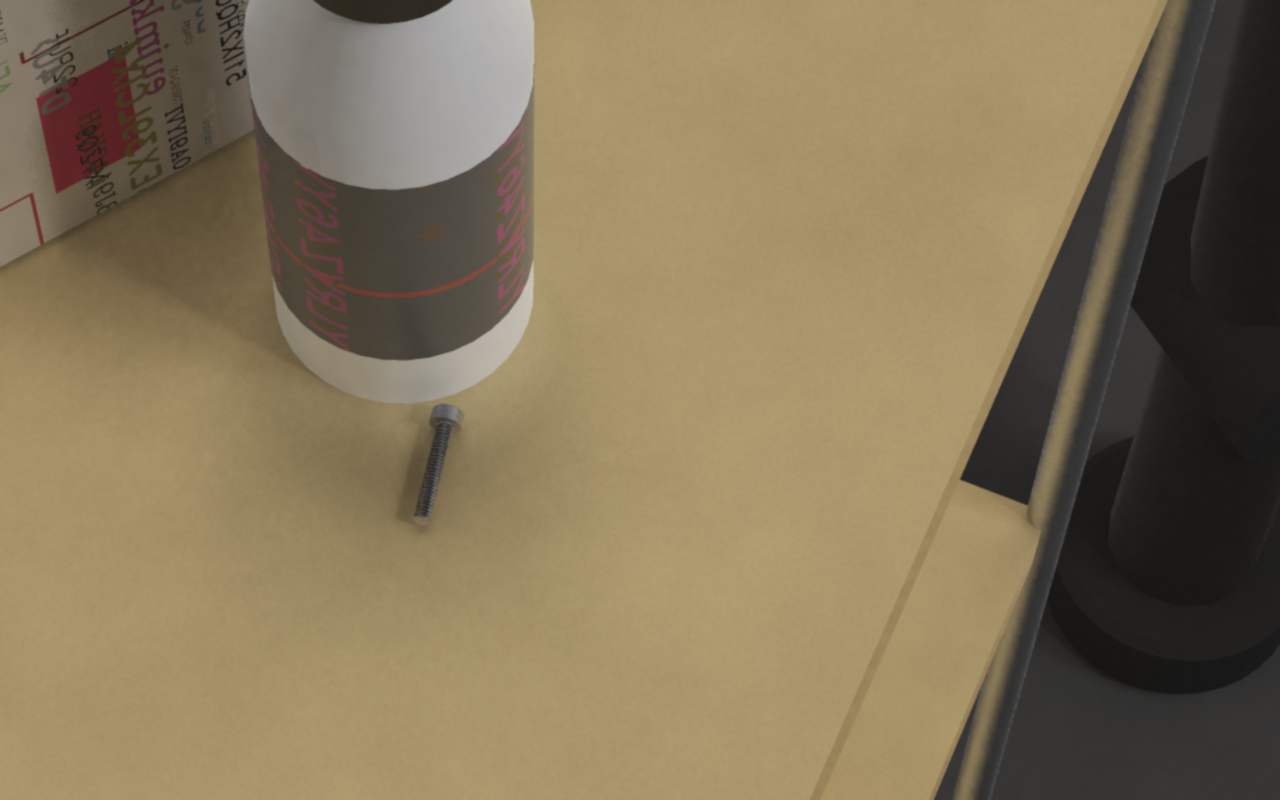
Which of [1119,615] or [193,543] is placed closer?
[193,543]

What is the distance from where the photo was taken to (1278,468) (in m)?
1.152

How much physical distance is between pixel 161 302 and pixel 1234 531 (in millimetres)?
619

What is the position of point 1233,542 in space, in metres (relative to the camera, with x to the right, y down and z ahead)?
(0.197, 0.047, 1.188)

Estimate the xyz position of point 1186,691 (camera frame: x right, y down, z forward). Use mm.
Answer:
(190, 101, 1243)

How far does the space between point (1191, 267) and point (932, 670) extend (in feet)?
0.707

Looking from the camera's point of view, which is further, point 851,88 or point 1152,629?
point 1152,629

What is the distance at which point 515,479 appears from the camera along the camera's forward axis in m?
0.617

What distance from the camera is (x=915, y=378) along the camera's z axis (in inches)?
24.76

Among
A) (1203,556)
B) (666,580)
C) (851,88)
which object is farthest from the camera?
(1203,556)

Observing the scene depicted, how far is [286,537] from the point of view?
61.0 centimetres

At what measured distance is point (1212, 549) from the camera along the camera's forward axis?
1.191 meters

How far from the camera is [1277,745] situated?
124.1cm

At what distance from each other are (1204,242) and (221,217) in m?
0.479

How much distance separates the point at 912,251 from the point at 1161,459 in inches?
21.02

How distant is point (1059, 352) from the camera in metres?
1.317

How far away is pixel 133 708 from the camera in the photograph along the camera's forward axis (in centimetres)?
59.4
